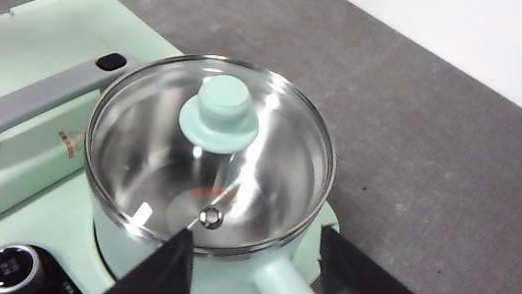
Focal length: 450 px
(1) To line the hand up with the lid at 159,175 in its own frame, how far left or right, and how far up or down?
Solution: 70 mm to the left; 74 mm down
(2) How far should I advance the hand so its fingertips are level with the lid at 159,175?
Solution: ~189 mm
